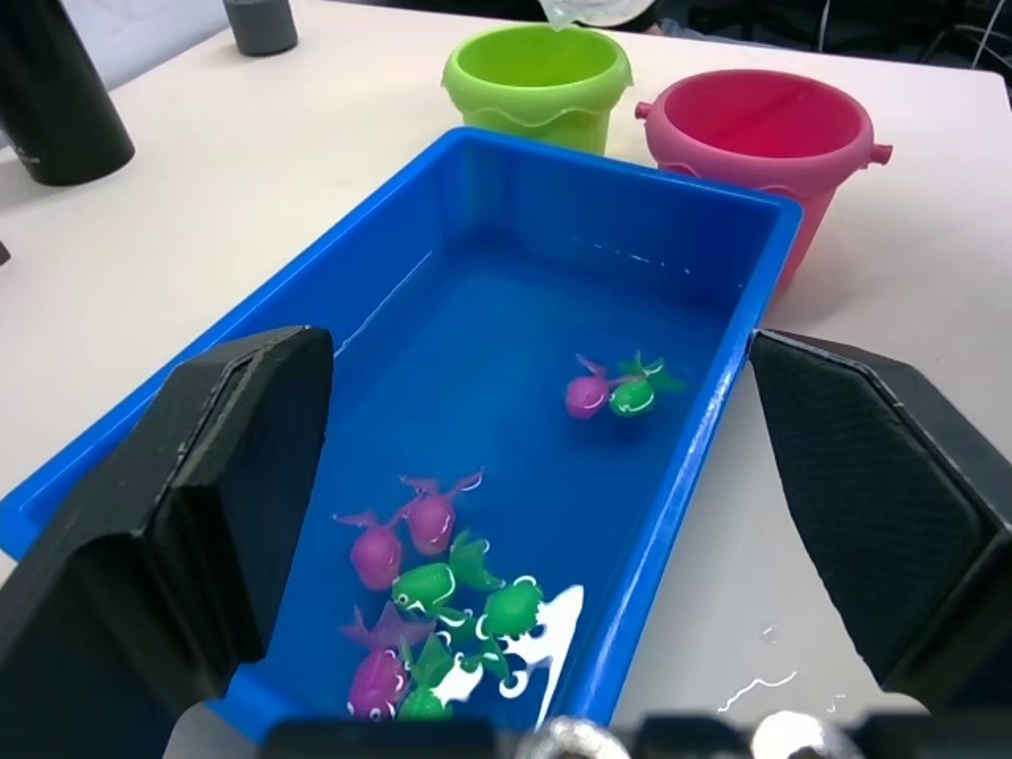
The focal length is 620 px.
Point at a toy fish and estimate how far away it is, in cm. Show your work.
Position in the image: (426, 585)
Endpoints: (429, 616), (479, 539)
Size in pixels = sqrt((479 - 429)^2 + (616 - 539)^2) = 92 px
Real size: about 3.5 cm
Distance from the camera = focal length * real size / size in pixels = 620 * 3.5 / 92 = 23.6 cm
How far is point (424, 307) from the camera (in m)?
0.35
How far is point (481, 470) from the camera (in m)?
0.27
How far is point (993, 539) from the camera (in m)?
0.06
